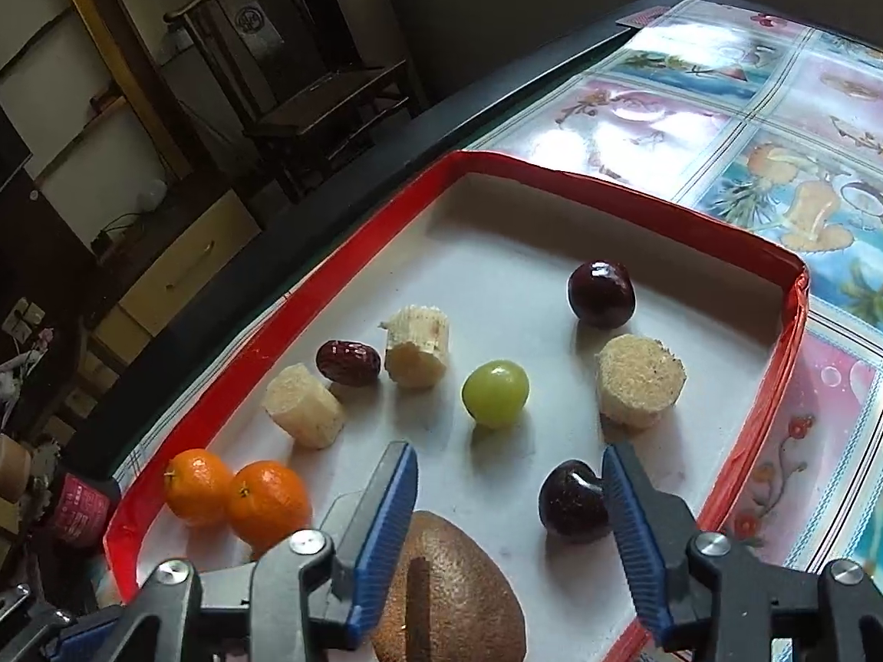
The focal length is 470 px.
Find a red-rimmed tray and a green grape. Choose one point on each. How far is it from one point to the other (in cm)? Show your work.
Red-rimmed tray: at (484, 237), depth ≈ 24.8 cm
Green grape: at (497, 389), depth ≈ 17.1 cm
Gap across the image ≈ 7.3 cm
Depth gap = 24.8 - 17.1 = 7.7 cm
Distance = √(gap across the image² + depth gap²) = √(7.3² + 7.7²) = 10.6 cm
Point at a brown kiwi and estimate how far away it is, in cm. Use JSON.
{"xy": [450, 631], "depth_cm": 10.6}
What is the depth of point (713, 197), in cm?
23.7
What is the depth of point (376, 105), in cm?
124.4
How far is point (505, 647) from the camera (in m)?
0.108
